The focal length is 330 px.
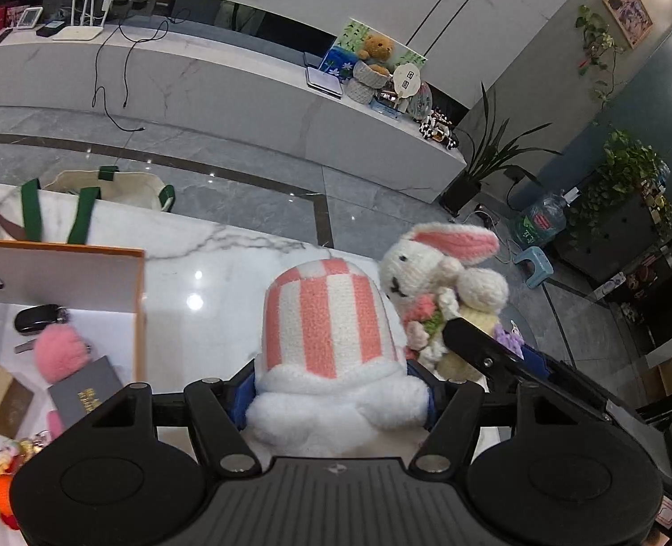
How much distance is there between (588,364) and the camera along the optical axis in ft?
5.815

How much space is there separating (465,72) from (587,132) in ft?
3.329

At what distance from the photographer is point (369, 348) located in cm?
11.1

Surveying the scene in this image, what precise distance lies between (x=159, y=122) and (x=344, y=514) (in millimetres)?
1386

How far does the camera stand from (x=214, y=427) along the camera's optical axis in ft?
0.231

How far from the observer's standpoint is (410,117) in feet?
4.709

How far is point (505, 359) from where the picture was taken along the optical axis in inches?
5.85

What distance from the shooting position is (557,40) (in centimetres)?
107.9

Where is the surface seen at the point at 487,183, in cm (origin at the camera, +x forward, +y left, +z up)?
(193.4, -97.0, 58.0)

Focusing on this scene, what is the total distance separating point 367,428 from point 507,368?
0.089 meters

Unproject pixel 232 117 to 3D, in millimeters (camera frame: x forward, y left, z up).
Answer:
(1133, 393, 595)

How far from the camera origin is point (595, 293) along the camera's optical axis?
261.4cm

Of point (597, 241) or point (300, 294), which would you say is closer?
point (300, 294)

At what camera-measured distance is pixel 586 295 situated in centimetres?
243.8

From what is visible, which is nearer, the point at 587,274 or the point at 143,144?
the point at 143,144

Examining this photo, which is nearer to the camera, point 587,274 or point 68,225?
point 68,225

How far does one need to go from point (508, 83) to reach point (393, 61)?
2.084 feet

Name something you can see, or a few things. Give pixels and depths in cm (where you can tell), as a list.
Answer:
- marble tabletop (227, 265): 41.5 cm
- orange-rimmed box (137, 311)
- striped plush (329, 318): 11.2 cm
